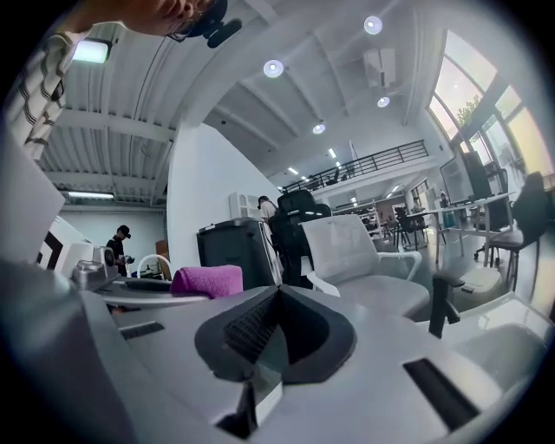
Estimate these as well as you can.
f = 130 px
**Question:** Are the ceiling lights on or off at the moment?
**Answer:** The ceiling lights are on.

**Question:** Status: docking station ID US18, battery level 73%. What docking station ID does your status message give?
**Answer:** It's US18.

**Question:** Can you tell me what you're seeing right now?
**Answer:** I see a bright, high-ceilinged workspace with office chairs, tables, a railed upper level and big windows, with a purple cloth on a surface near my gripper and a few people around.

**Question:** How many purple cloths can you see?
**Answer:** I can see one purple cloth.

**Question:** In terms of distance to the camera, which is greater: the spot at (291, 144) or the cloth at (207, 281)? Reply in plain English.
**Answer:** That would be the spot at (291, 144).

